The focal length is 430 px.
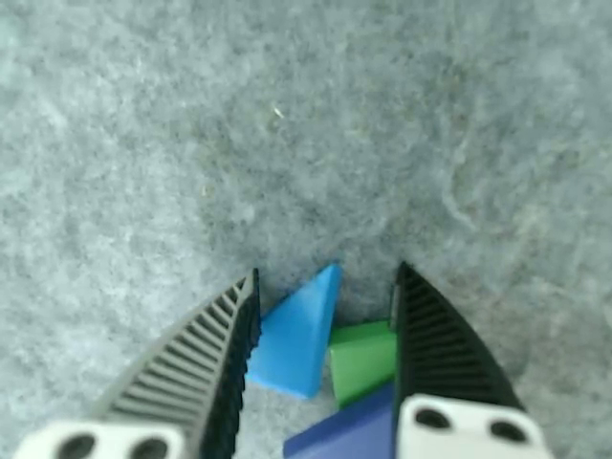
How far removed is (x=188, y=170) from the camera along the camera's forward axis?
107 millimetres

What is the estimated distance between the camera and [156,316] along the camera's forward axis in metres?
0.120

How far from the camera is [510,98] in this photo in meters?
0.101

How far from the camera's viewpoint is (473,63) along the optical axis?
0.099 metres

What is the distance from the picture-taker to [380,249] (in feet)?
0.371

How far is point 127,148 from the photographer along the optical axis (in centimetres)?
10.5

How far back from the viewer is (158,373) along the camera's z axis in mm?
86

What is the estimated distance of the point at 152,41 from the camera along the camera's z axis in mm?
98

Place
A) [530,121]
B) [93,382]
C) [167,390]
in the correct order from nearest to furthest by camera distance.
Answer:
[167,390]
[530,121]
[93,382]

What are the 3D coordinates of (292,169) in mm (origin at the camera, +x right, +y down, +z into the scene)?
(-3, -15, 106)

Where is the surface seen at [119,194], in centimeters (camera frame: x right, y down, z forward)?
(-4.6, -0.9, 10.9)

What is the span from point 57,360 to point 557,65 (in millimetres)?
151

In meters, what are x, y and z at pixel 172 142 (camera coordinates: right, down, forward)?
(-0.032, -0.022, 0.105)

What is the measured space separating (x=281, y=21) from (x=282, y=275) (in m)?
0.062

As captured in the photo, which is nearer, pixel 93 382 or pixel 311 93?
pixel 311 93

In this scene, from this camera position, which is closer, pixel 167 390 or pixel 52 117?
pixel 167 390

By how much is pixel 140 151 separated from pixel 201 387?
0.058 m

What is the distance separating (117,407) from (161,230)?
0.046 m

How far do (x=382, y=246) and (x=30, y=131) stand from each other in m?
0.091

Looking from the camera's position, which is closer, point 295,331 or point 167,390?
point 167,390

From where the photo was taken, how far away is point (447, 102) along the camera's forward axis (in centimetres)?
10.2

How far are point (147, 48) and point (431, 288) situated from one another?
0.087 m

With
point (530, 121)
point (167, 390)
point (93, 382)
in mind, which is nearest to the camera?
point (167, 390)
